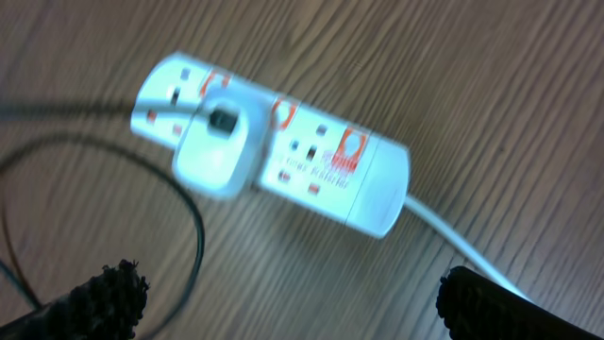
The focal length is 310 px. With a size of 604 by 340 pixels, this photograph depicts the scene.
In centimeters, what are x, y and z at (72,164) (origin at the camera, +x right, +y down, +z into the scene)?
(-19.1, -0.3, 25.6)

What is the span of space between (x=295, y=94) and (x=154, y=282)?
0.623 ft

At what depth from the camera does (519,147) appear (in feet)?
0.75

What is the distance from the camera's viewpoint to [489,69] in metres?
0.23

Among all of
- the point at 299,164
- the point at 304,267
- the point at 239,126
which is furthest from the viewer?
the point at 304,267

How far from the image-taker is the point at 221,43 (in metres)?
0.25

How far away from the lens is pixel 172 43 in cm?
25.2

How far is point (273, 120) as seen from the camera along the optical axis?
217 millimetres

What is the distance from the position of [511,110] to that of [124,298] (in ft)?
0.88

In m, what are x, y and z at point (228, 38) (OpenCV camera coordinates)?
(-0.057, -0.106, 0.248)

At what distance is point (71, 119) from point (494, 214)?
34.9cm

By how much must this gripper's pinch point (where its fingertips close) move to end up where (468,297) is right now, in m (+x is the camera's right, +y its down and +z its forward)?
(0.047, 0.001, -0.011)

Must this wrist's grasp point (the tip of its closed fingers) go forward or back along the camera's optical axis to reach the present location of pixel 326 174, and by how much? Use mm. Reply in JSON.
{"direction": "forward", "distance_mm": 118}

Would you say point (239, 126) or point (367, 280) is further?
point (367, 280)

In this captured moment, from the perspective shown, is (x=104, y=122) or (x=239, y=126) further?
(x=104, y=122)

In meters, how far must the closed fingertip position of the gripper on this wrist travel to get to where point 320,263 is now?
0.15

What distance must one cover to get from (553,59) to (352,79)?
0.15m

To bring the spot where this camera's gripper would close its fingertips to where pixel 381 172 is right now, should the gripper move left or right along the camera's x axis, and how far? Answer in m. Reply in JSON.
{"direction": "right", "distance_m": 0.056}

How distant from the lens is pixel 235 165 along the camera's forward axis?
0.18 metres

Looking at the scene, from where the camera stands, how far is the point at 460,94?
9.16 inches

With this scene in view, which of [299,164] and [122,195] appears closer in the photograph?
[299,164]

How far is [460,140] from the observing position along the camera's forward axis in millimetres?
232

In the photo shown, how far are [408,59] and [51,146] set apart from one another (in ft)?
0.99

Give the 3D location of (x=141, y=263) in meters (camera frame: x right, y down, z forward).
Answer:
(-0.129, 0.077, 0.249)

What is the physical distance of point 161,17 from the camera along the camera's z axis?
10.00 inches

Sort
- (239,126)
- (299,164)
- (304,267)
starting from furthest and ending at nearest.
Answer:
(304,267), (299,164), (239,126)

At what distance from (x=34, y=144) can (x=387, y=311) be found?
12.67 inches
